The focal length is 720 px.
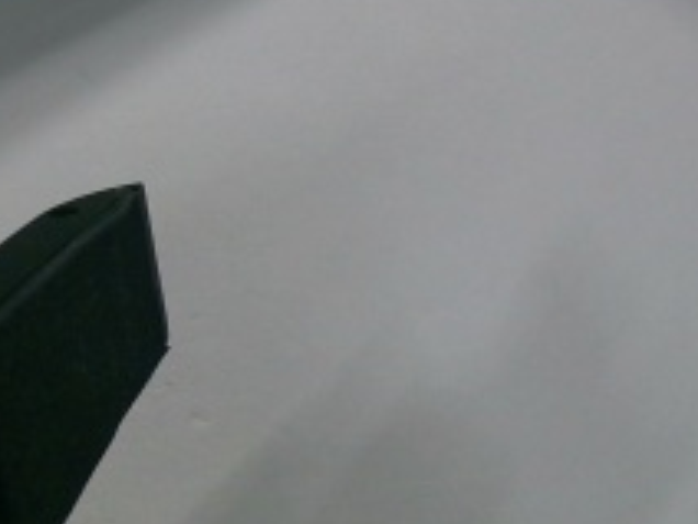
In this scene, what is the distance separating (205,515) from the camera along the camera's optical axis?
130 mm

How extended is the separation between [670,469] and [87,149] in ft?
0.483

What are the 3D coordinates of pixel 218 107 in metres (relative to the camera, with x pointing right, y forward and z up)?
(-0.032, 0.184, 0.039)

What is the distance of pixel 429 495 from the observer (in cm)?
13.0

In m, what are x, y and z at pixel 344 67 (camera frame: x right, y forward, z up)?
(-0.001, 0.191, 0.052)

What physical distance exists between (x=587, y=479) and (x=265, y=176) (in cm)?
9.7

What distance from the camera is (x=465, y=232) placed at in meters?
0.161

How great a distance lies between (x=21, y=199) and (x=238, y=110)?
0.178 feet

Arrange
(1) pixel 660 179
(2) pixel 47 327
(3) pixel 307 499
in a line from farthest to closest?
1. (1) pixel 660 179
2. (3) pixel 307 499
3. (2) pixel 47 327

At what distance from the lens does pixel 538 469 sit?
13.2 centimetres

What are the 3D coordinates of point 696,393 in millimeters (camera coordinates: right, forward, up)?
(70, 138, -27)

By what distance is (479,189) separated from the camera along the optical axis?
0.168 meters

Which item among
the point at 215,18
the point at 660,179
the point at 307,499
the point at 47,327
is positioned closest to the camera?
the point at 47,327

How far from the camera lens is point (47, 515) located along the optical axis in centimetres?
7.7

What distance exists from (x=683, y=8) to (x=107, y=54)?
0.543 ft

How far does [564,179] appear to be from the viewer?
16.9 cm

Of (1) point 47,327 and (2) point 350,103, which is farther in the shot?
(2) point 350,103

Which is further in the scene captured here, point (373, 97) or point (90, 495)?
point (373, 97)

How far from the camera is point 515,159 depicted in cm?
17.3

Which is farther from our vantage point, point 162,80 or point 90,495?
point 162,80

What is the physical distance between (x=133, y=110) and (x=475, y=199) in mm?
89

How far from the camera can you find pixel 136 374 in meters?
0.095
